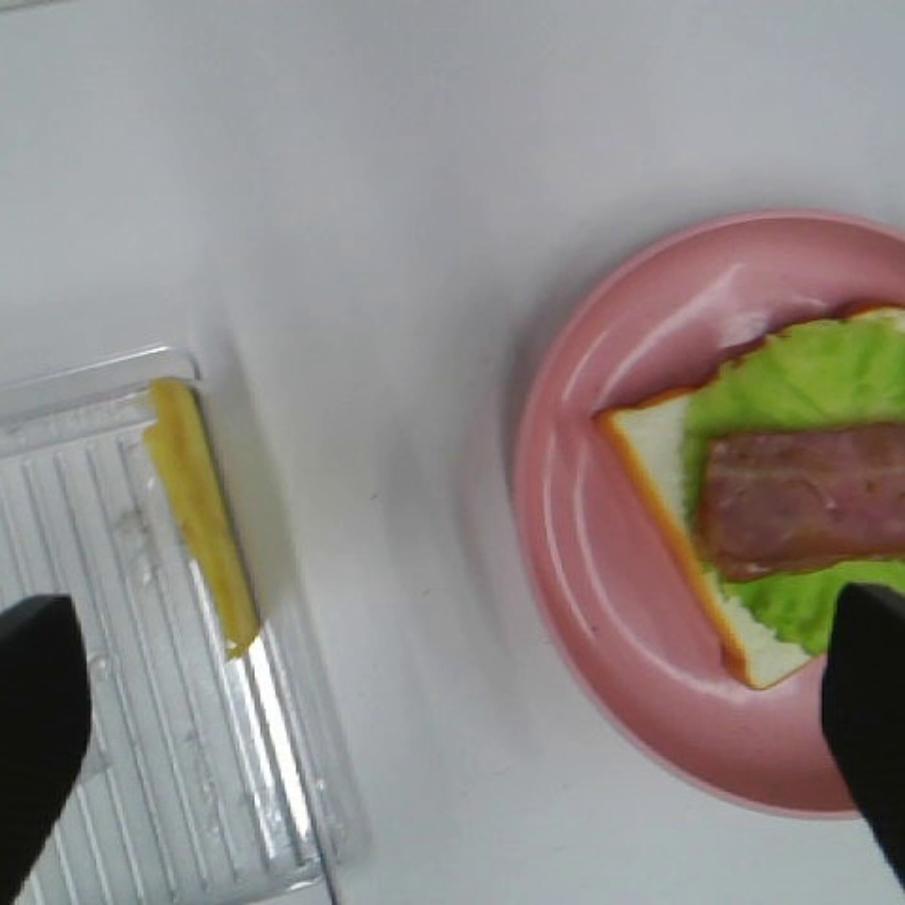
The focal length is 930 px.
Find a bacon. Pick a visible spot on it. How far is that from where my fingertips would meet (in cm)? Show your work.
Where the fingertips would meet: pixel (455, 654), depth ≈ 12.1 cm
Bacon: pixel (792, 500), depth ≈ 31.9 cm
Forward = object depth - fingertip depth = 31.9 - 12.1 = 19.8 cm
Right of the fingertips ≈ 11.5 cm
Down from the fingertips ≈ -0.1 cm
Total distance = √(forward² + right² + down²) = √(19.8² + 11.5² + (-0.1)²) = 22.9 cm
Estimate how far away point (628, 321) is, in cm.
34.0
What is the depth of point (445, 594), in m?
0.34
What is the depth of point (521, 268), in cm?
34.9
